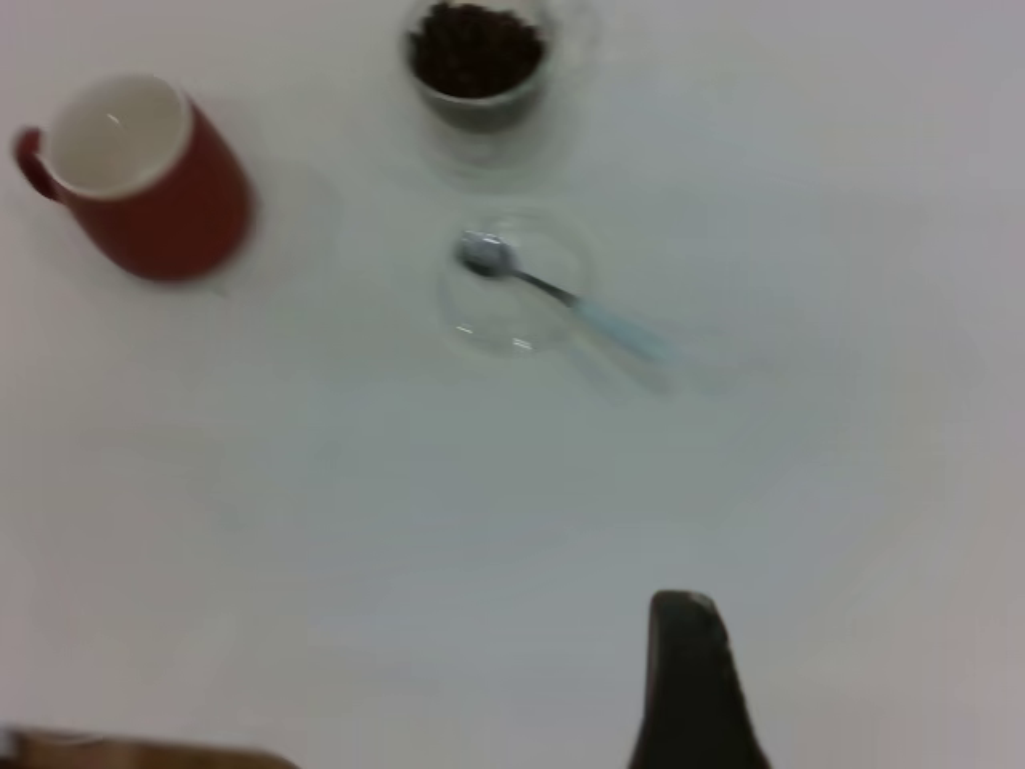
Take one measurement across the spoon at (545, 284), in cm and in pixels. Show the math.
Physical size ~ 13.4 cm
Opposite edges: (460, 241), (670, 348)
Apparent size = sqrt((670 - 460)**2 + (348 - 241)**2) = 236 px
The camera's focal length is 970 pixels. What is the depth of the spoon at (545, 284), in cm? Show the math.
Depth = focal length * physical size / apparent size = 970 * 13.4 / 236 = 55.1 cm
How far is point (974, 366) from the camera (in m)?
0.508
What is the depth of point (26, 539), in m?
0.519
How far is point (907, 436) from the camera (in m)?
0.497
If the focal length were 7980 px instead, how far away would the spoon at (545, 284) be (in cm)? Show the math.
Depth = focal length * physical size / apparent size = 7980 * 13.4 / 236 = 453.1 cm
